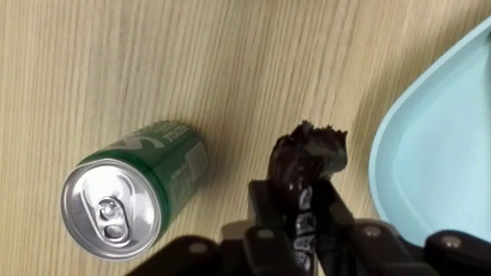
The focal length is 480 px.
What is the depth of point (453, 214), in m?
0.29
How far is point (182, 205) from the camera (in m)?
0.26
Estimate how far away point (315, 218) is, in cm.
15.2
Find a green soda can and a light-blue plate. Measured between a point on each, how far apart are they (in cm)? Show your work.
Green soda can: at (129, 190), depth ~ 23.0 cm
Light-blue plate: at (440, 185), depth ~ 29.3 cm
Difference in the image plane ~ 18.0 cm
Depth difference = 29.3 - 23.0 = 6.3 cm
Total distance = sqrt(difference in the image plane**2 + depth difference**2) = sqrt(18.0**2 + 6.3**2) = 19.1 cm
